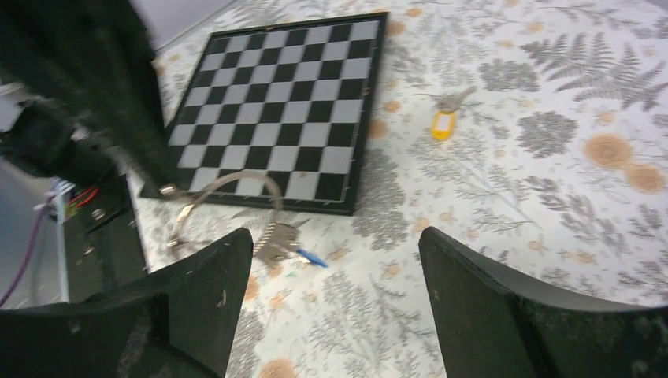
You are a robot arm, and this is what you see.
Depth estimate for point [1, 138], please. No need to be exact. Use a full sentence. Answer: The scene depth at point [1, 138] is 0.40 m.
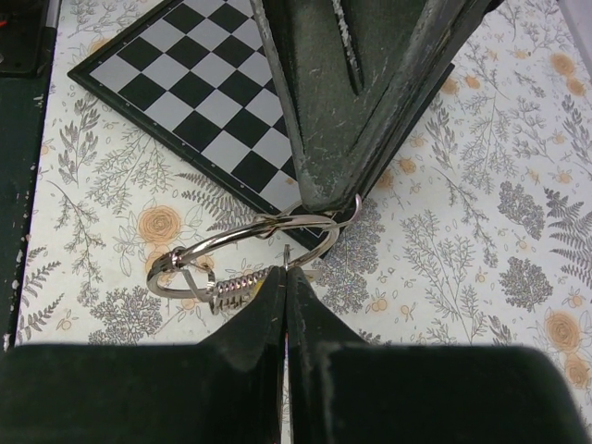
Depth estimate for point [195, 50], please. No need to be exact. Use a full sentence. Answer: The scene depth at point [195, 50] is 0.44 m.
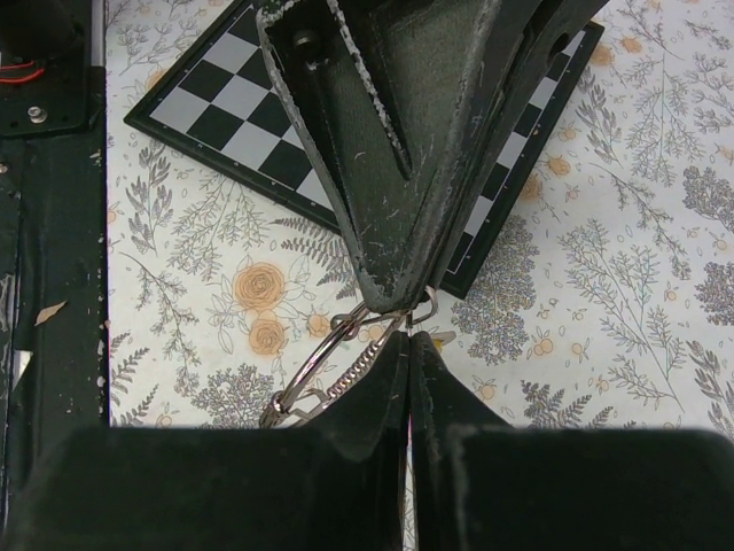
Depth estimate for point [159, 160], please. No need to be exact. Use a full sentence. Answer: The scene depth at point [159, 160] is 0.44 m.
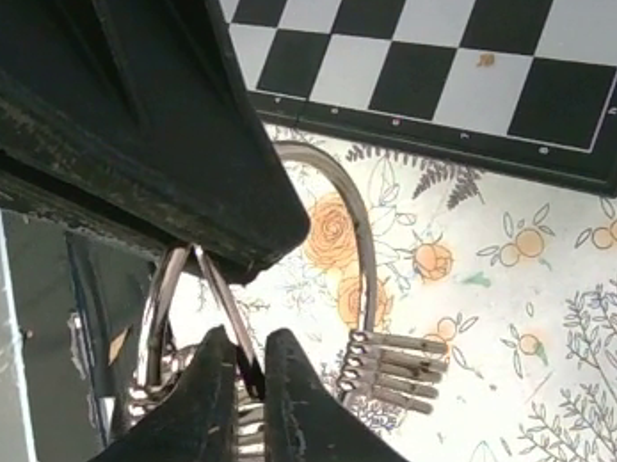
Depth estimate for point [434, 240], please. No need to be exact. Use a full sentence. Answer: The scene depth at point [434, 240] is 0.36 m.
